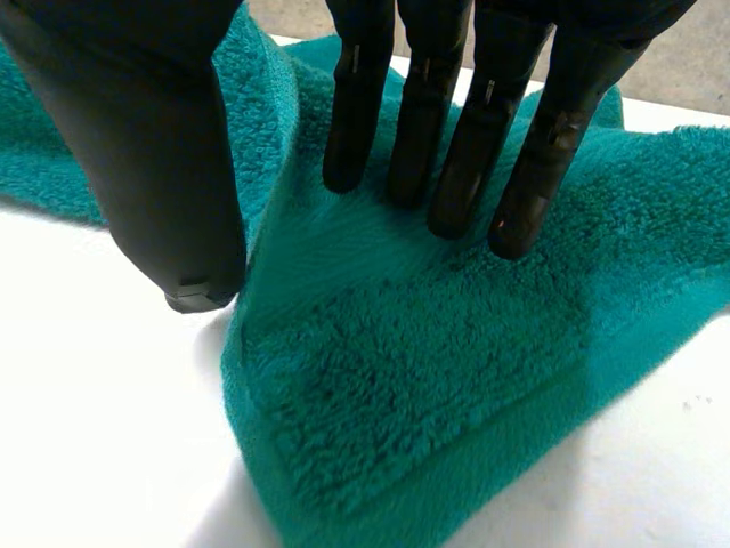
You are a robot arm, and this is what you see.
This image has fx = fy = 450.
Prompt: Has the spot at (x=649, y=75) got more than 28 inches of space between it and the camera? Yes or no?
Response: no

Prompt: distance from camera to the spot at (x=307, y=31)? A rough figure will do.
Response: 27 inches

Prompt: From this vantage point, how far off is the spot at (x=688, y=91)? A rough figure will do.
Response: 21 inches

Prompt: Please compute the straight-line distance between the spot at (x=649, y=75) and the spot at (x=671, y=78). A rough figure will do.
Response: 1 inch

